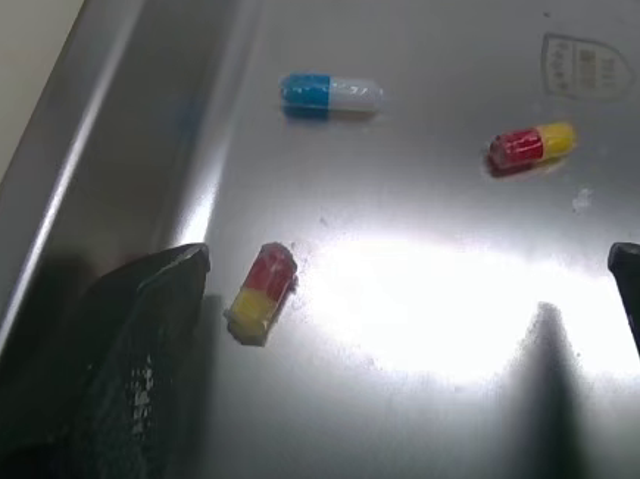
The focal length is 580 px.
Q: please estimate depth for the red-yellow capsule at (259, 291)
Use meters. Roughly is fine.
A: around 0.11 meters
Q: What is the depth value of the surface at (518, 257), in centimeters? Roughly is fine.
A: around 12 centimeters
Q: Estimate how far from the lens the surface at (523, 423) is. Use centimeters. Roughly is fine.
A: around 10 centimeters
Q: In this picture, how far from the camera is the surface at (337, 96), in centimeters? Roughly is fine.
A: around 13 centimeters
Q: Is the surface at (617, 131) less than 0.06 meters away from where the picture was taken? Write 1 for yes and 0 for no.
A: 0
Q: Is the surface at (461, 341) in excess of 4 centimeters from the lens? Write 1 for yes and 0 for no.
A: 1
